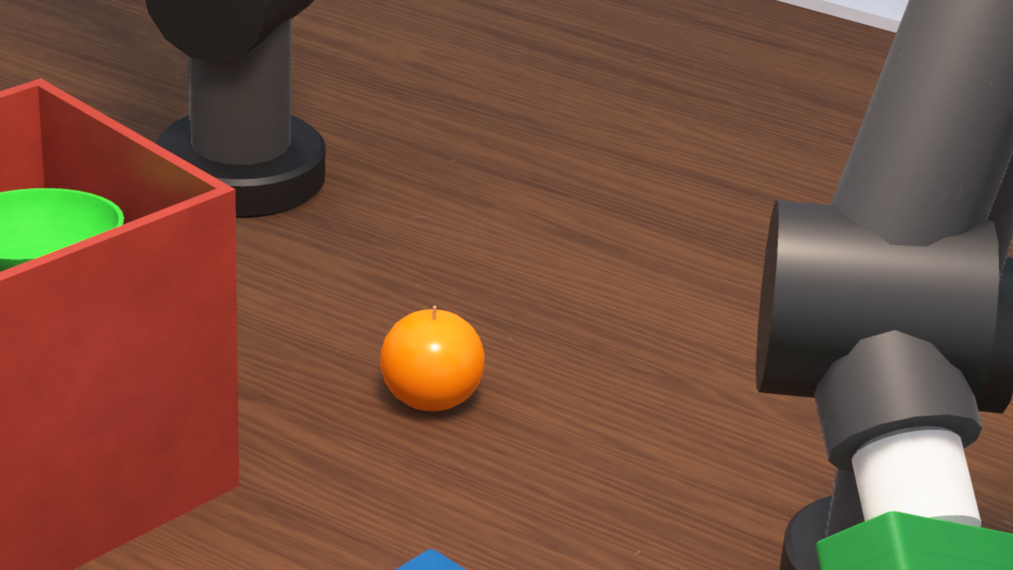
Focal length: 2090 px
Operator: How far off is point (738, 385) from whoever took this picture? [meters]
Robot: Around 1.50 m.
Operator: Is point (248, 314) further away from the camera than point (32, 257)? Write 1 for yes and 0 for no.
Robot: 1
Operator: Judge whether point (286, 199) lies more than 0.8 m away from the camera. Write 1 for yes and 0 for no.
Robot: 1
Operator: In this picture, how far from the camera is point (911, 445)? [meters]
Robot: Depth: 0.92 m.
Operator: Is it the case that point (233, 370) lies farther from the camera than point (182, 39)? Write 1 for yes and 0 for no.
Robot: 0
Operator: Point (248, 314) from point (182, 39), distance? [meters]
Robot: roughly 0.23 m
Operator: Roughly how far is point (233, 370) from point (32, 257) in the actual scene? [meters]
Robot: Looks like 0.16 m.
